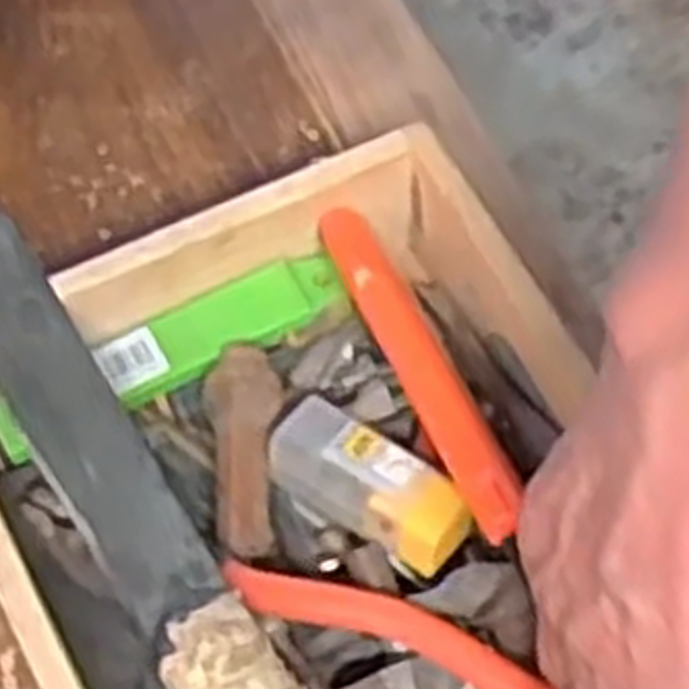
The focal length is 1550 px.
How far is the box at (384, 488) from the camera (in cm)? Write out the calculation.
Edge pixels: (272, 431), (463, 546)
Actual size: about 7.3 cm
Size in pixels = sqrt((463 - 272)^2 + (546 - 431)^2) = 223 px
Distance = focal length * actual size / size in pixels = 1550 * 7.3 / 223 = 50.7 cm
